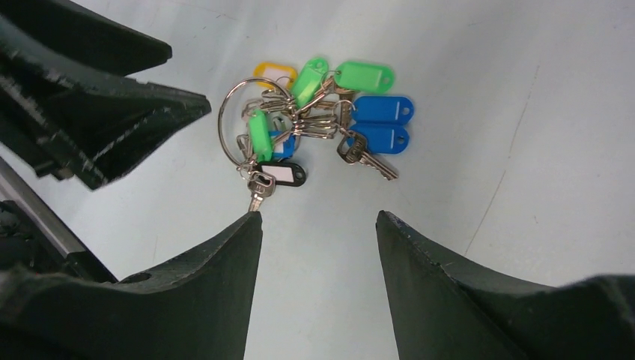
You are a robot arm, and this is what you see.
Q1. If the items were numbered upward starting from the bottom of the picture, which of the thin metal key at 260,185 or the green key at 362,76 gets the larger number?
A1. the green key

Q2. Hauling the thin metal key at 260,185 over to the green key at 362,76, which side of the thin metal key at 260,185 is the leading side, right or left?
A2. right

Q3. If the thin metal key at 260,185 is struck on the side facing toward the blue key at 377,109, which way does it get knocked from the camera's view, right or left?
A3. left

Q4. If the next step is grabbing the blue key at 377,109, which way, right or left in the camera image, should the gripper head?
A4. right

